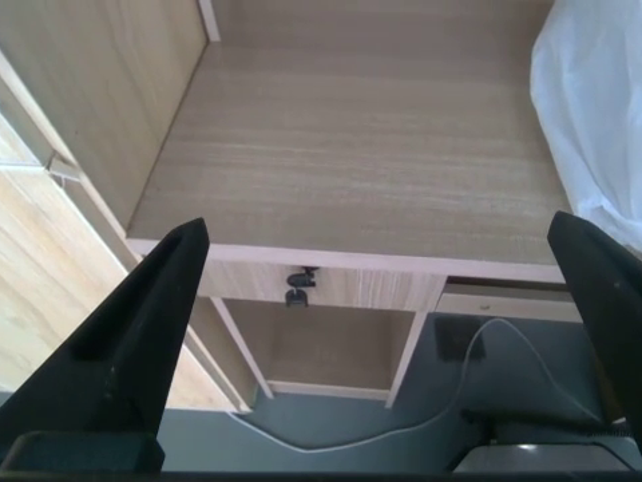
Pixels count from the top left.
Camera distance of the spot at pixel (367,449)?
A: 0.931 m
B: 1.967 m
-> A
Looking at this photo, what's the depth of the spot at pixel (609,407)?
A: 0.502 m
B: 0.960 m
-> B
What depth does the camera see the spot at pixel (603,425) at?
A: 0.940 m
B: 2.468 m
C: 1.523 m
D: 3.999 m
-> A
